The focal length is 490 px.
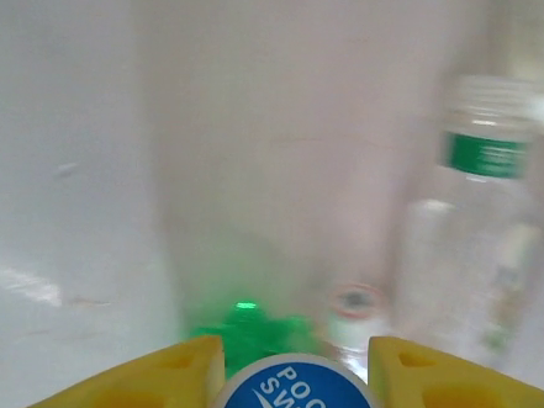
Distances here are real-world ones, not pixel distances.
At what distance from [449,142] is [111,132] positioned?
0.564 ft

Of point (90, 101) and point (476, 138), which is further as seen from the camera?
point (476, 138)

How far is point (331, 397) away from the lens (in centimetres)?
7.0

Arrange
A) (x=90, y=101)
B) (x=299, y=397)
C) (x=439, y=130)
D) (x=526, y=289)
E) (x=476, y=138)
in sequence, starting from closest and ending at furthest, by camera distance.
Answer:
(x=299, y=397)
(x=90, y=101)
(x=476, y=138)
(x=439, y=130)
(x=526, y=289)

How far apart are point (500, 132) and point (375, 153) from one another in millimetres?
64

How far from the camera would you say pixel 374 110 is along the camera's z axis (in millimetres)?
235

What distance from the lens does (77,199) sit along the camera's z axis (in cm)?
17.9

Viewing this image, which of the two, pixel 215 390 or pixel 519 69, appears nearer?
pixel 215 390

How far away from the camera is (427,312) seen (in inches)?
10.30

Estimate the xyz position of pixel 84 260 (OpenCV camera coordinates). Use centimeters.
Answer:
(-7.2, 2.2, 19.0)

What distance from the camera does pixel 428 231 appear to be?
0.276 metres

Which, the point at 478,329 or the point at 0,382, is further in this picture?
the point at 478,329

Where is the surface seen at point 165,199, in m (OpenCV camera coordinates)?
(-0.043, -0.002, 0.197)

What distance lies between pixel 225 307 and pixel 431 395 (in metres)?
0.173

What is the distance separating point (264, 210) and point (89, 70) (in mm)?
97

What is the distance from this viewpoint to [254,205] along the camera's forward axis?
0.221 meters

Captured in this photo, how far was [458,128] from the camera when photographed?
0.828 ft

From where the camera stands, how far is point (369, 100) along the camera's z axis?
232mm

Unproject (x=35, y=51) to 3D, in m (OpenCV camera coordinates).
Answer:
(-0.075, -0.048, 0.152)

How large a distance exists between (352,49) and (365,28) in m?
0.011

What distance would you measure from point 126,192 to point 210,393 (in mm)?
127

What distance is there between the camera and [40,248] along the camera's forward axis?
7.06 inches

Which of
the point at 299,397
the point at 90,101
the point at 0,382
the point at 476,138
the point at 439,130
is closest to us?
the point at 299,397
